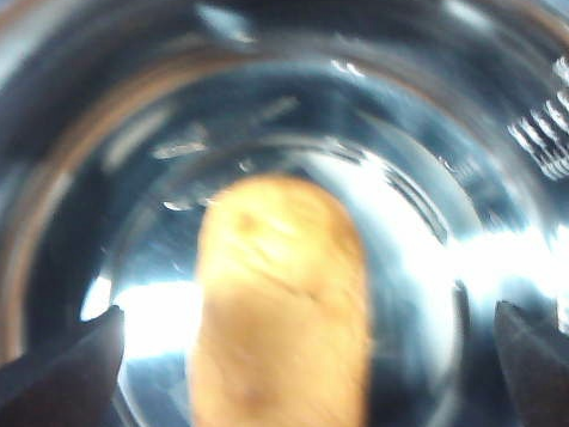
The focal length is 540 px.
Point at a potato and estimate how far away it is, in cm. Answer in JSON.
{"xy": [281, 354], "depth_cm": 13.8}
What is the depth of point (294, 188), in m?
0.155
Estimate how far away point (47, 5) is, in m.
0.134
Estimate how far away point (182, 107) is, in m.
0.188
